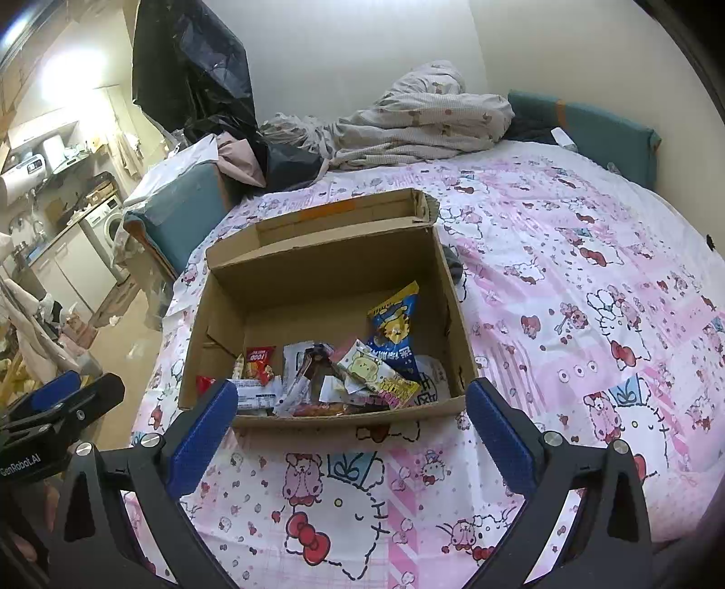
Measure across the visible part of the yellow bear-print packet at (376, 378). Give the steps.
True size: about 2.9 cm
Edge pixels: (369, 388), (388, 365)
Size in the image = sqrt((388 - 369)^2 + (388 - 365)^2) = 30 px
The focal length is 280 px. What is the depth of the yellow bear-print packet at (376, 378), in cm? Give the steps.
Depth = focal length * true size / size in the image = 280 * 2.9 / 30 = 27.1 cm
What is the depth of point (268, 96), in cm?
127.3
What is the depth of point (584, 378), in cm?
22.0
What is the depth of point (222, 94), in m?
0.824
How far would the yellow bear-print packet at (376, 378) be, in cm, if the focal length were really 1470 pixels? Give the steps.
Depth = focal length * true size / size in the image = 1470 * 2.9 / 30 = 142.1 cm
